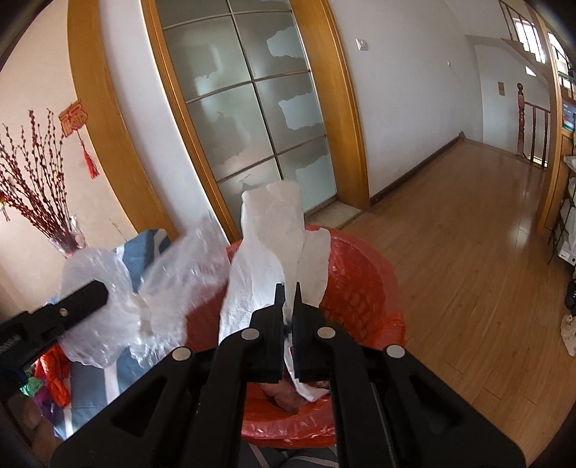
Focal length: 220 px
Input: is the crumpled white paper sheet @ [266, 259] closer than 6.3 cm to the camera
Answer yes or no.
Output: No.
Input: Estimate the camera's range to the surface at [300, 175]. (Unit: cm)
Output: 153.4
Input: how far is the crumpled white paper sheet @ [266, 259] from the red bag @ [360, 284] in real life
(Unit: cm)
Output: 19.5
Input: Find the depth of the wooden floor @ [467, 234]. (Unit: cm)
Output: 112.0
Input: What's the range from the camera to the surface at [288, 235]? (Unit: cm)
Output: 13.4
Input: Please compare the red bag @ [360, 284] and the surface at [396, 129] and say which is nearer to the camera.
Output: red bag @ [360, 284]
